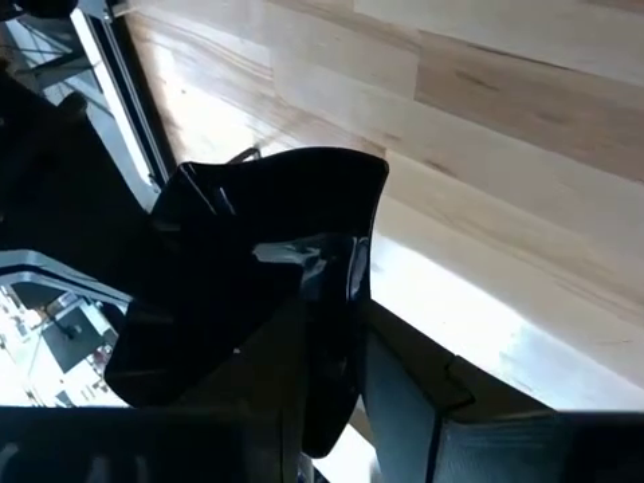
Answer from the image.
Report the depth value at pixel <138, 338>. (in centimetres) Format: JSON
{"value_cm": 14.4}
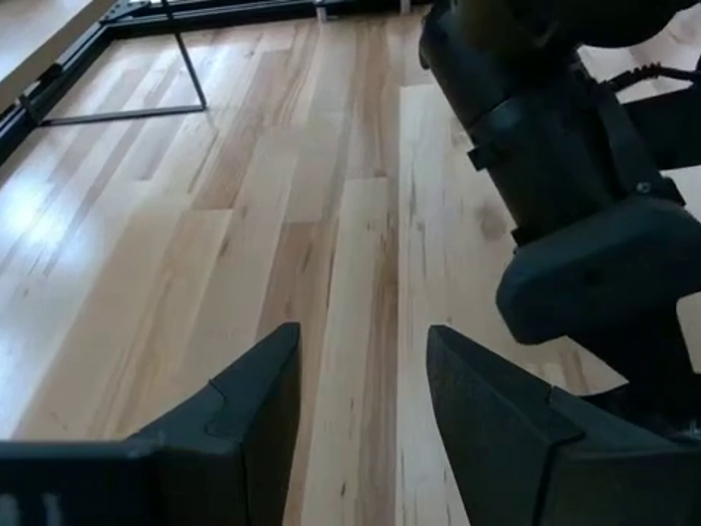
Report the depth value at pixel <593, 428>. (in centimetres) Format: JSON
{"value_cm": 6.4}
